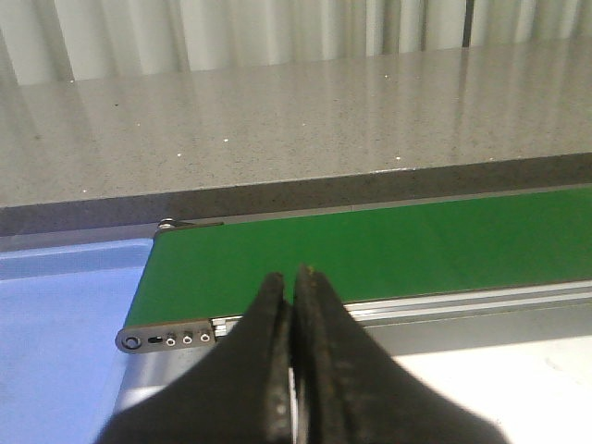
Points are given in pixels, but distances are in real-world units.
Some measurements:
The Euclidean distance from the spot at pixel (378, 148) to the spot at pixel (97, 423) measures 43.4 centimetres.
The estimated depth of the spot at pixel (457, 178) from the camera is 55.2 centimetres.
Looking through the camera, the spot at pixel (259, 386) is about 6.7 centimetres away.
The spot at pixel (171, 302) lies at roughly 40.4 centimetres from the camera.
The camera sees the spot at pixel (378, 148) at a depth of 60.1 centimetres.
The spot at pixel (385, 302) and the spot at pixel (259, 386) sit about 33.4 centimetres from each other.
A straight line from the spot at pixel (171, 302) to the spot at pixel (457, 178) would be 35.9 centimetres long.
